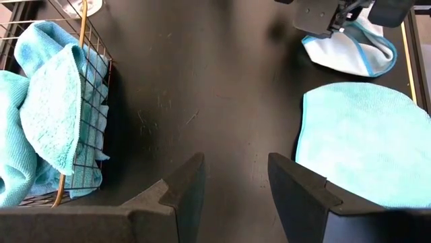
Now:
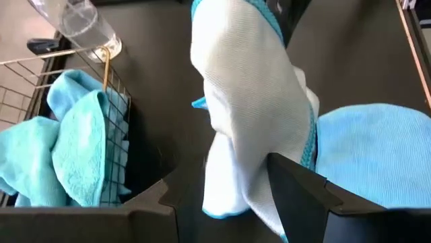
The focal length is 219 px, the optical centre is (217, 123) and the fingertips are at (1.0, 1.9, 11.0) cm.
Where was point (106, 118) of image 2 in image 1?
[82, 76]
